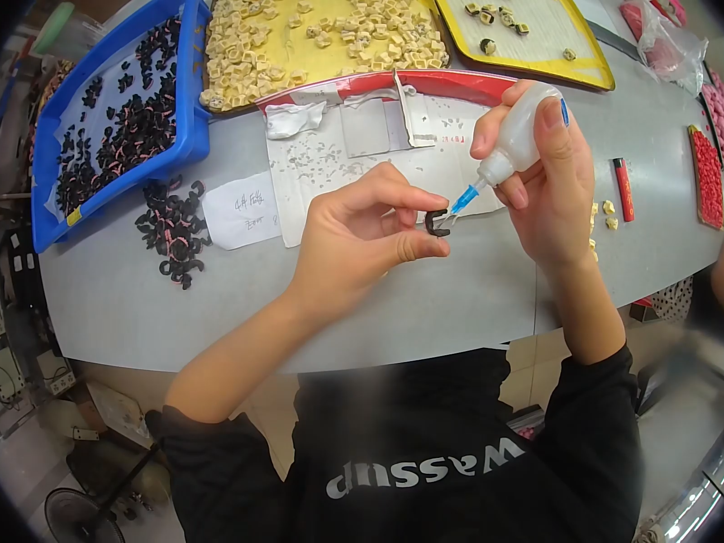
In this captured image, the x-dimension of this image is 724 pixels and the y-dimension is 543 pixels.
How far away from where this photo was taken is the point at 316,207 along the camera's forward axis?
0.17 m

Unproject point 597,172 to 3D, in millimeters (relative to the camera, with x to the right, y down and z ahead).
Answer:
(272, -114, 220)

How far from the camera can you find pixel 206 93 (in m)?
0.19

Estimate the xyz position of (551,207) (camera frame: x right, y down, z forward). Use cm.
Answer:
(10.2, -3.4, 12.2)

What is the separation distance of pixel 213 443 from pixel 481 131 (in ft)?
1.09

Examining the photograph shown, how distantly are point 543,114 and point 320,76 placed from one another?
0.20 m

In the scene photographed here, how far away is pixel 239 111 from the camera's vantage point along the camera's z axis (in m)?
0.21

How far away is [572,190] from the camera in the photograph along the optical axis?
0.360 ft

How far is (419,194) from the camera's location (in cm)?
14.0

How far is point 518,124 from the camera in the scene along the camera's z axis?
0.11m

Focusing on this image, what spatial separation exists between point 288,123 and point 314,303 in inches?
6.12

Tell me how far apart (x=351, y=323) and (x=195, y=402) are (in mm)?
171

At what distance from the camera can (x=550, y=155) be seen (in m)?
0.10

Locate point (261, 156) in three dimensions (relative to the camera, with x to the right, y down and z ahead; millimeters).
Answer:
(-92, -104, 228)

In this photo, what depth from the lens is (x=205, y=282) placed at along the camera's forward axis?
247 millimetres

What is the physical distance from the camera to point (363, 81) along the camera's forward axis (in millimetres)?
187
